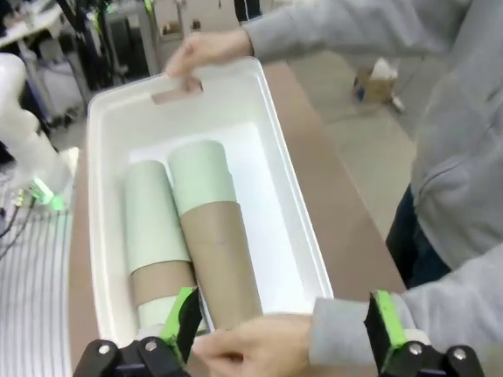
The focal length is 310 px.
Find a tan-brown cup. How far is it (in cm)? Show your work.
Location: (213, 228)
Edges: (195, 271), (249, 258)
Size in pixels = √((249 − 195)² + (271 − 258)²) = 56 px
Actual size ≈ 7.0 cm
Distance = focal length × actual size ÷ size in pixels = 310 × 7.0 ÷ 56 = 38.8 cm
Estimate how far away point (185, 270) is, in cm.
37.6
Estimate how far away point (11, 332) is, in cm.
54.5
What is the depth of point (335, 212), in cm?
60.1
